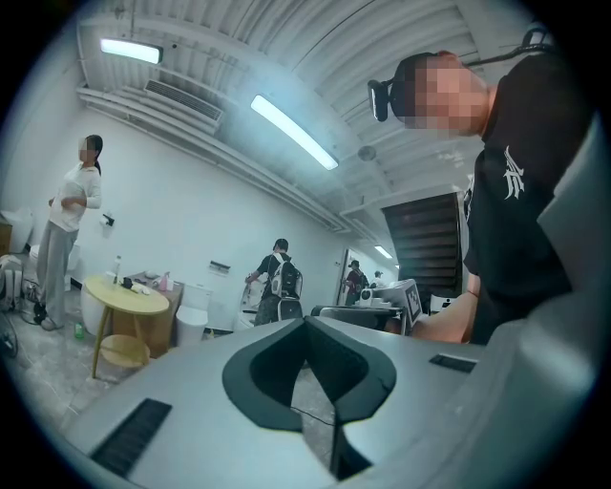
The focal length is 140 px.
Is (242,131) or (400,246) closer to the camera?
(242,131)

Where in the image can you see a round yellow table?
(124,296)

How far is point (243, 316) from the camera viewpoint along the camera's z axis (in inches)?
67.47

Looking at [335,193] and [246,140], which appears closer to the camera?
[246,140]

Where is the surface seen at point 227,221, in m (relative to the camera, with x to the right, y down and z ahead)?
(-1.193, -0.355, 2.041)

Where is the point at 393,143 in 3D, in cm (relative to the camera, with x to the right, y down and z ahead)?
(106.7, -121.5, 136.9)

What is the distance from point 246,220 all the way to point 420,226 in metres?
3.04

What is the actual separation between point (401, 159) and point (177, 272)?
334.9 cm

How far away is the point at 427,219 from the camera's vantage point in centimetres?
203.2

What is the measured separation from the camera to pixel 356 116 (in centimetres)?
121.0

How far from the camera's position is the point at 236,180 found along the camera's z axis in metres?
2.15

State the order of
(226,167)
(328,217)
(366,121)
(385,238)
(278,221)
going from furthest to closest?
1. (385,238)
2. (328,217)
3. (278,221)
4. (226,167)
5. (366,121)

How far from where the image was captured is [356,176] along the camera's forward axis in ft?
6.86

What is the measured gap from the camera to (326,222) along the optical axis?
316.9 centimetres

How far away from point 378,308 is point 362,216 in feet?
9.72

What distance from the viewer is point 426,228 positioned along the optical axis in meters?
2.12

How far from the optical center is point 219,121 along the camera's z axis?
1316mm

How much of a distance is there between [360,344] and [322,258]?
322.0 cm
